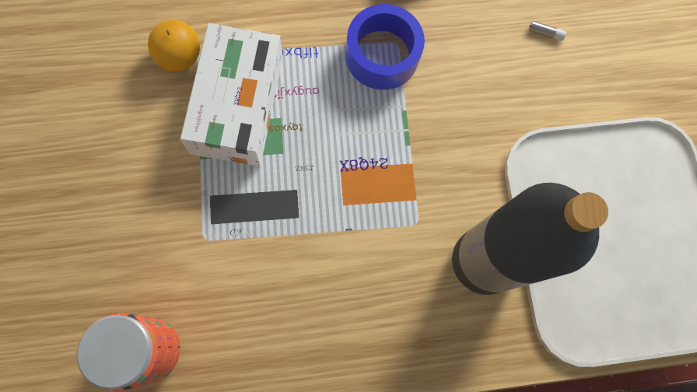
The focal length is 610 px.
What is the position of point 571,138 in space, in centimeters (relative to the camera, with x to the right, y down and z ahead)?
(30.6, -7.9, 83.9)

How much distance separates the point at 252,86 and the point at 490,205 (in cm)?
34.7

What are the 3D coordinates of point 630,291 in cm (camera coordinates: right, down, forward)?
(36.7, 12.4, 79.3)

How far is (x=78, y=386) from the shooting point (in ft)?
2.40

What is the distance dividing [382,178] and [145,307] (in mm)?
343

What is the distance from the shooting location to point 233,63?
2.535ft

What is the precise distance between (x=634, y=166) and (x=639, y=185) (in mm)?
27

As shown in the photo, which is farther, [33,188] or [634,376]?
[634,376]

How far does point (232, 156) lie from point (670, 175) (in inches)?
23.29

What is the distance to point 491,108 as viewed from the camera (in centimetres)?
84.6

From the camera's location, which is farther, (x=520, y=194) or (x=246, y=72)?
(x=246, y=72)

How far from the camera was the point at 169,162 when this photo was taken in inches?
31.61

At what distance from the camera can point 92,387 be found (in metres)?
0.73

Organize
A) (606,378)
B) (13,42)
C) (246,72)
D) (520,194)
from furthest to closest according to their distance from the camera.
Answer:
(606,378) > (13,42) > (246,72) > (520,194)

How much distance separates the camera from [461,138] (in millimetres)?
833

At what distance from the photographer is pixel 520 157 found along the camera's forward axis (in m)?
0.83

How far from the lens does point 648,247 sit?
80.8 cm
